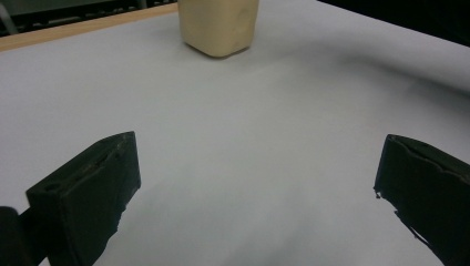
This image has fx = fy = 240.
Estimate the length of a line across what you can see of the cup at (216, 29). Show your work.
Physical span ≈ 9.9 cm
Endpoints: (180, 29), (254, 29)
Span in the image = 254 − 180 = 74 px
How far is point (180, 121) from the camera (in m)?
0.227
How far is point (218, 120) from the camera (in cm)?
23.3
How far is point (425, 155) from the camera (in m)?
0.070
